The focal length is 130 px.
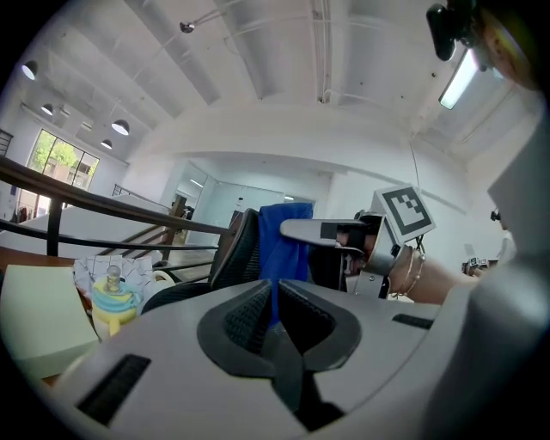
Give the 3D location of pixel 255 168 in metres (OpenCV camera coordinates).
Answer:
(-0.501, -1.375, 3.458)

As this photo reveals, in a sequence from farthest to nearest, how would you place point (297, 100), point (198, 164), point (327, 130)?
1. point (198, 164)
2. point (297, 100)
3. point (327, 130)

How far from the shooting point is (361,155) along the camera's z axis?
140.3 centimetres

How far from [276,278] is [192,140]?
3.148m

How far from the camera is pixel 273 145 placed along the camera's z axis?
170.7cm

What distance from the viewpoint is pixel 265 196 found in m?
3.743

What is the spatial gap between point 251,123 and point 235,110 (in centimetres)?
69.7

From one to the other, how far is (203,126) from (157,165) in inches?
70.88

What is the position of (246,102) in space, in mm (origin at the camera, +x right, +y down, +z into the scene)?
(-562, -2353, 2120)

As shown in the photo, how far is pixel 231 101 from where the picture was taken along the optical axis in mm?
2255

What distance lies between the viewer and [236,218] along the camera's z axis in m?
1.676

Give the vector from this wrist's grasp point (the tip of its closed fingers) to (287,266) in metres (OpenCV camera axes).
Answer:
(0.010, 0.012, 0.055)

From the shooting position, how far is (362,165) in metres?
1.374

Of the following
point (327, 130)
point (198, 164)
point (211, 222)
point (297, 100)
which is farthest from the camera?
point (211, 222)

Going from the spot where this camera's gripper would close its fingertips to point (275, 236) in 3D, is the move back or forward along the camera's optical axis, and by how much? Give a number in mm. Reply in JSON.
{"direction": "forward", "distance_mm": 66}

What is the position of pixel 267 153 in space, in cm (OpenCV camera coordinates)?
(-8.5, -90.2, 171.7)

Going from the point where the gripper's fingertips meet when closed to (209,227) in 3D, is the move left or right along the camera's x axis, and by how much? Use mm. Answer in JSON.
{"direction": "left", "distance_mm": 628}

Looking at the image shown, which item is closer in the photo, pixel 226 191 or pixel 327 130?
pixel 327 130

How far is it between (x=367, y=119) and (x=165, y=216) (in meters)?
2.761

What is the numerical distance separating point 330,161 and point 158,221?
1.801 meters

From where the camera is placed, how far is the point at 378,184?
133.4cm

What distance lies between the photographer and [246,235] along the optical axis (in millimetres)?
166

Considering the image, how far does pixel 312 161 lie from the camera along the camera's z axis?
1575mm

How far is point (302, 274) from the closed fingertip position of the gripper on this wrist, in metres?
0.069

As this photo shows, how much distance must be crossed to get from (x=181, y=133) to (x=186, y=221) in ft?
9.745

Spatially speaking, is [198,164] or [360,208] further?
[198,164]

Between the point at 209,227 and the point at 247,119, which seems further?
the point at 247,119
